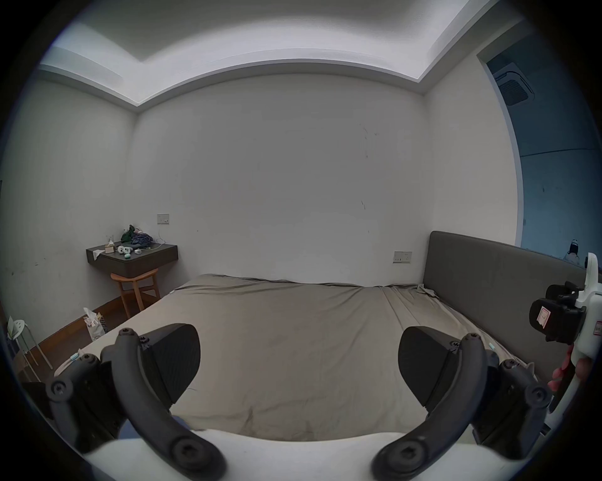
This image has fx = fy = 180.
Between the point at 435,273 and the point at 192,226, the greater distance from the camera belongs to the point at 192,226.
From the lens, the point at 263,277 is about 144 cm away.
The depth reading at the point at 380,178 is 127 cm.
